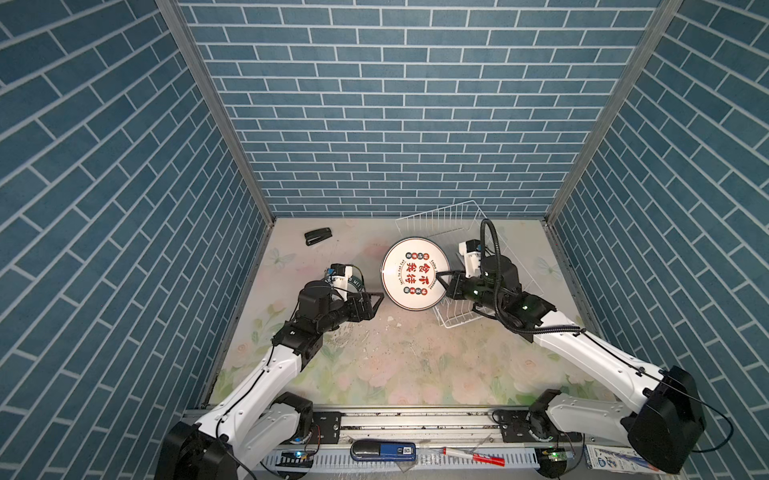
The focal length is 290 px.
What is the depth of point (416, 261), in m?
0.803
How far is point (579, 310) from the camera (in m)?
0.996
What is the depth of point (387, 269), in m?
0.821
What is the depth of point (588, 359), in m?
0.475
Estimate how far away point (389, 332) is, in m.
0.921
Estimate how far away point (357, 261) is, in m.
1.105
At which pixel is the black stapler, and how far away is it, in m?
(321, 234), 1.147 m
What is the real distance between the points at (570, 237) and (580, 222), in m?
0.084
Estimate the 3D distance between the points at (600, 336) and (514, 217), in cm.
54.8
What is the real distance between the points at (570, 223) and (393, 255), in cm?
76.7
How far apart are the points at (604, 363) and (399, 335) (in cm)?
56.6
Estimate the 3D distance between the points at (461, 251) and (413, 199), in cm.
52.9
